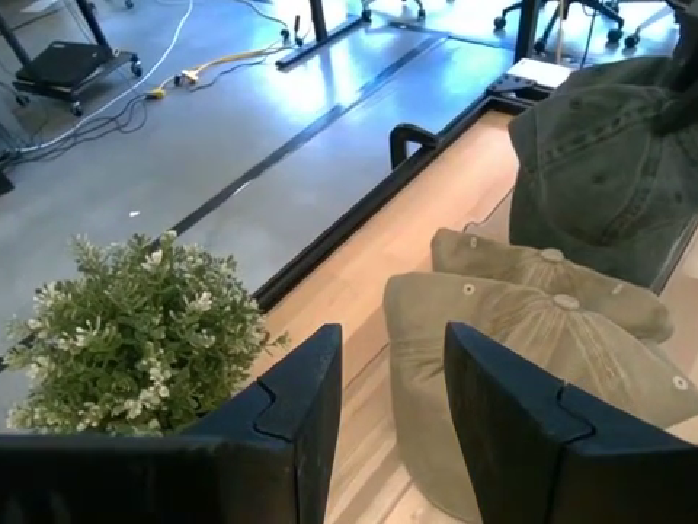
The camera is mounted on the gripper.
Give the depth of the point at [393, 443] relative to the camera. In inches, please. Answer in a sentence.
The depth of the point at [393, 443] is 16.9in.

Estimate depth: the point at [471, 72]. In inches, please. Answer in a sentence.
The point at [471, 72] sits 104.5in from the camera.

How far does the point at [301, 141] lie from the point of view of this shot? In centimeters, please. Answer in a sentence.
Along the camera's viewing axis, the point at [301, 141] is 235.5cm out.

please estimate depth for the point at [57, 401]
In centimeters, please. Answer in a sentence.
The point at [57, 401] appears at a camera distance of 29.0cm.

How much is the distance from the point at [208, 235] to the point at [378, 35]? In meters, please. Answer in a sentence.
The segment joining the point at [208, 235] and the point at [378, 35] has a length of 2.003m.

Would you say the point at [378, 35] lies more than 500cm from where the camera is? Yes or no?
no

